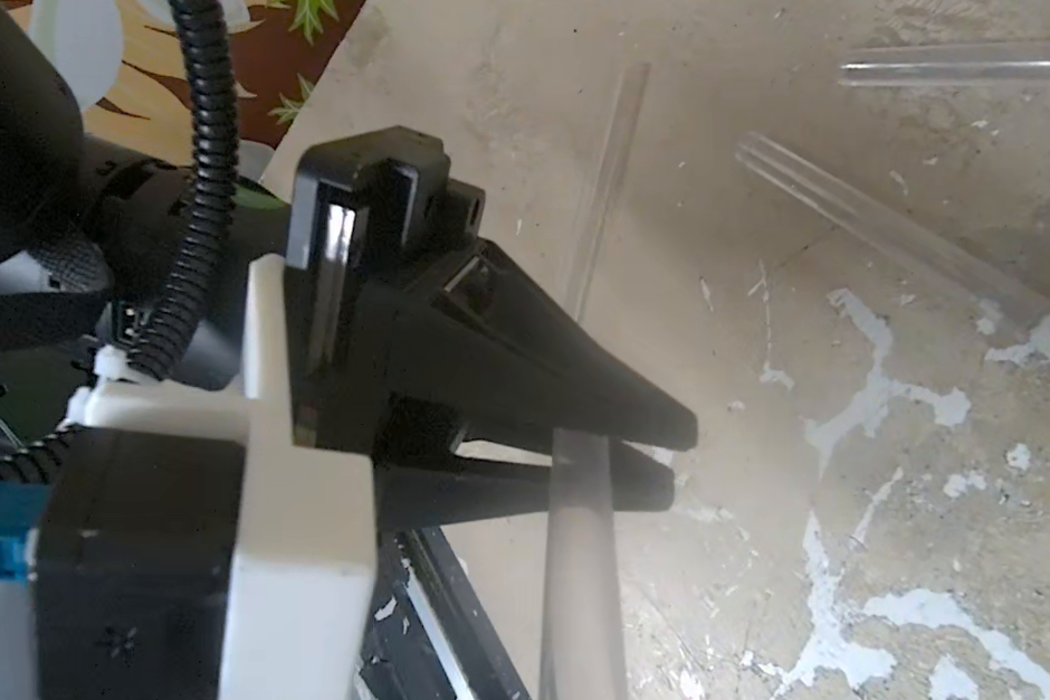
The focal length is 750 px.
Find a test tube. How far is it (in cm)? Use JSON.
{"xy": [936, 262], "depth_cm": 29.1}
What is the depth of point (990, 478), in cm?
26.9
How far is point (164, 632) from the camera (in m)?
0.104
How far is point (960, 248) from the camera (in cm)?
29.1
